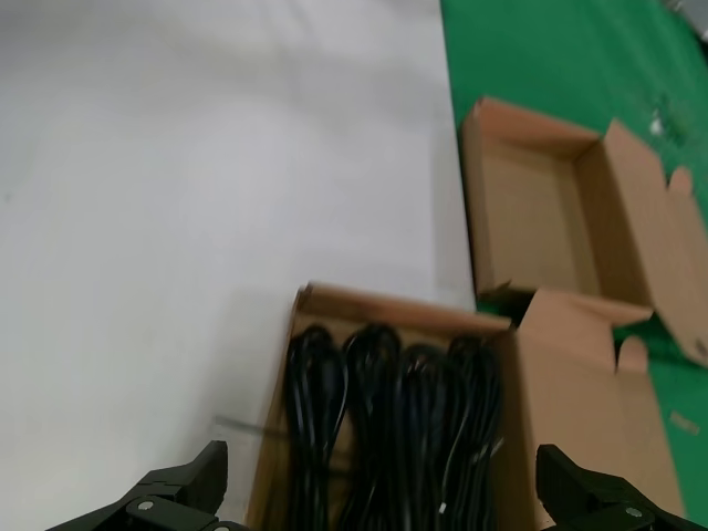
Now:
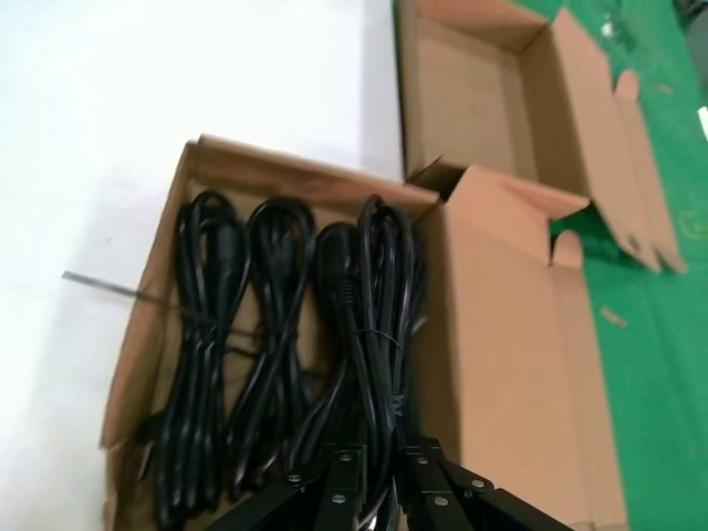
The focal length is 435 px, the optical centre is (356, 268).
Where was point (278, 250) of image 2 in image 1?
[370, 372]
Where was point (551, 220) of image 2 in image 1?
[614, 327]
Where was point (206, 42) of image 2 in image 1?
[302, 183]
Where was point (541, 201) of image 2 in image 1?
[604, 313]
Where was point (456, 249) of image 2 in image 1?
[529, 372]
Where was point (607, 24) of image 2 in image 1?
[656, 121]
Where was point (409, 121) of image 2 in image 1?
[477, 241]
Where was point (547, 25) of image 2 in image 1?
[599, 140]
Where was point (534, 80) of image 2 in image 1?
[589, 187]
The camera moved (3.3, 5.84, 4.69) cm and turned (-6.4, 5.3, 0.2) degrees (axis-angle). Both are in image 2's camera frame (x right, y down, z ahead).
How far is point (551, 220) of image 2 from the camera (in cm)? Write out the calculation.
In image 1: (614, 327)
Lens distortion: small
Without the rotation = (614, 327) rotated by (6.4, -5.3, -0.2) degrees = (561, 276)
Disparity in y = 276 - 220 = 56 px
Pixels from centre = 276 - 268 = 8 px
Depth = (focal length × move down - pixels from centre × move ahead) / disparity = (435 × 5.84 - 8 × 4.69) / 56 = (2540.4 - 37.52) / 56 = 2502.88 / 56 = 44.7 cm
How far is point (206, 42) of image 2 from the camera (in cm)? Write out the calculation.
In image 1: (302, 183)
Lens distortion: small
Without the rotation = (302, 183) rotated by (6.4, -5.3, -0.2) degrees = (258, 130)
Disparity in y = 130 - 42 = 88 px
Pixels from centre = 130 - 268 = -138 px
Depth = (focal length × move down - pixels from centre × move ahead) / disparity = (435 × 5.84 - (-138) × 4.69) / 88 = (2540.4 - (-647.22)) / 88 = 3187.62 / 88 = 36.2 cm
